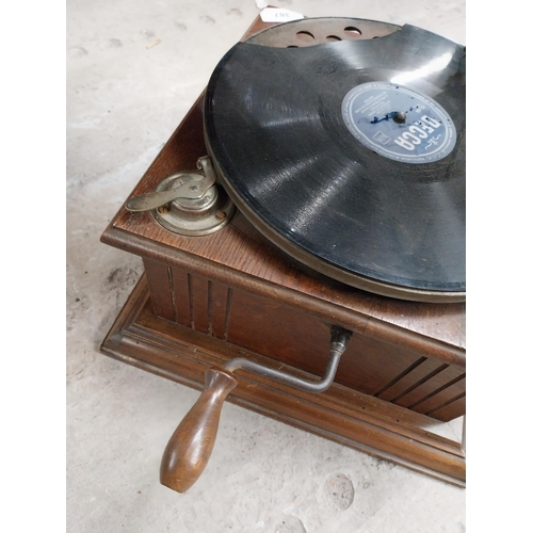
### Given the wooden gramophone case and the crank handle near (209, 414), return the one closer to the camera.
the crank handle

### Please verify whether the lens is less than 130 centimetres from the metal pivot fitting. Answer yes or no.
yes

### Distance of the point at (93, 434) from the lens? Round it. Write numbers in words.
sixty-eight centimetres

### Depth reading at the decca record label near (399, 123)? Round it. Write numbers in words.
sixty centimetres

